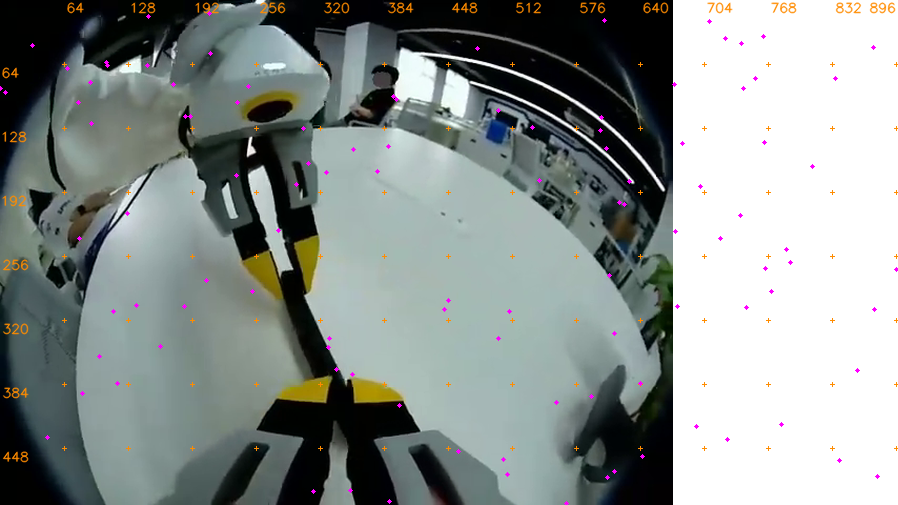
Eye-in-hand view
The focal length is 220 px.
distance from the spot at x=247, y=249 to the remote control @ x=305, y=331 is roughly 75 millimetres
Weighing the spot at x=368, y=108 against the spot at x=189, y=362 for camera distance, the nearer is the spot at x=189, y=362.
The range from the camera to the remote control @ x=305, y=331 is 164 millimetres.
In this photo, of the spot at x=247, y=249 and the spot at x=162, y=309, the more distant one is the spot at x=162, y=309.
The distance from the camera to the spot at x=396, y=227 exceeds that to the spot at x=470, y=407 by 164 millimetres.
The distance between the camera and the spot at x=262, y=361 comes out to 166 millimetres.
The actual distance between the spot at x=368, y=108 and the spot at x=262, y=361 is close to 2167 millimetres.
